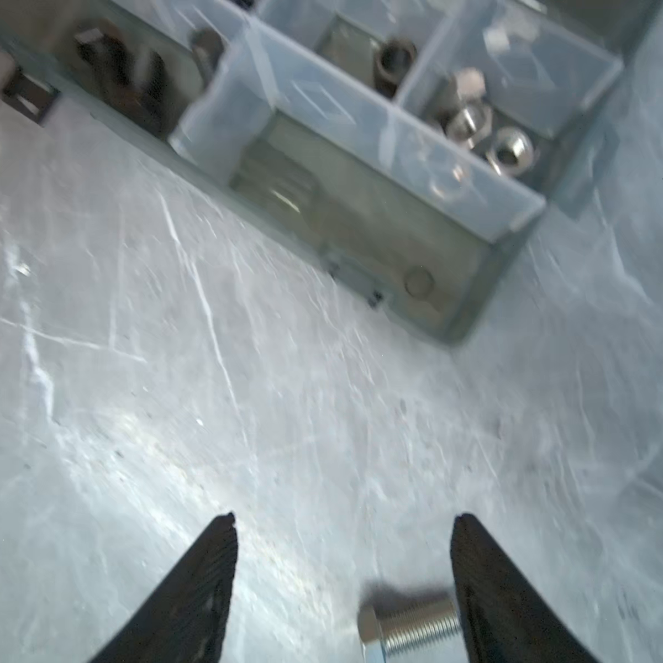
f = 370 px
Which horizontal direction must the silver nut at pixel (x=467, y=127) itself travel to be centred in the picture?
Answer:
Left.
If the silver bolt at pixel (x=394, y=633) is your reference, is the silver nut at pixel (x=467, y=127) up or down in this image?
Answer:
Up.
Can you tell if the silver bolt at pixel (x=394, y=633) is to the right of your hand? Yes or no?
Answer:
Yes.
